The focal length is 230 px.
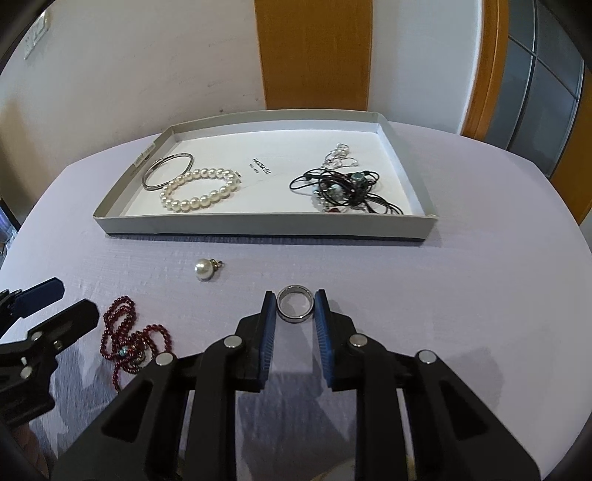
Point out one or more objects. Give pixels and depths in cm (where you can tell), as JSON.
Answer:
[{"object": "loose pearl pendant", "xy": [203, 269], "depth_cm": 14.1}, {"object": "pearl bracelet", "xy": [199, 189]}, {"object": "silver bangle", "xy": [168, 170]}, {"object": "silver ring", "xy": [296, 320]}, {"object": "necklace", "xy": [129, 348]}, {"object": "shallow grey box", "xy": [258, 224], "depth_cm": 15.1}]

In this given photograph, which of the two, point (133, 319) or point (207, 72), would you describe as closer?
point (133, 319)

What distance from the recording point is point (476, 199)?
18.7cm

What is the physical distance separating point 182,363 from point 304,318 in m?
0.074

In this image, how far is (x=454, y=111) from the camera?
0.290m

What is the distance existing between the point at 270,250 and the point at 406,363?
4.51 inches

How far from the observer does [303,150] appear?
24.1 cm

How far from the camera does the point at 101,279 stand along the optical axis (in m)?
0.146

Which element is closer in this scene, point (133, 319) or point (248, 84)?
point (133, 319)

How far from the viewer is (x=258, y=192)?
19.7 centimetres

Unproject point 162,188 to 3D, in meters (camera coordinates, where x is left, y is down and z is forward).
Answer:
(0.145, -0.057, 0.214)

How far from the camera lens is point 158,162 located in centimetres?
24.8

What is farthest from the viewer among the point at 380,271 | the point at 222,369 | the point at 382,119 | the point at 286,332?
the point at 382,119

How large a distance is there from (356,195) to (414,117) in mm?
282

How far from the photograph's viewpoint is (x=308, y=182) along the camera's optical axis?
203 millimetres

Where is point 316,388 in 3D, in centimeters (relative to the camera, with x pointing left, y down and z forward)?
(-1.1, 7.8, 10.1)

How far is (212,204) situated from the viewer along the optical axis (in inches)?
7.51

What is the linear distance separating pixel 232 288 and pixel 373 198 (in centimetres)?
13.1
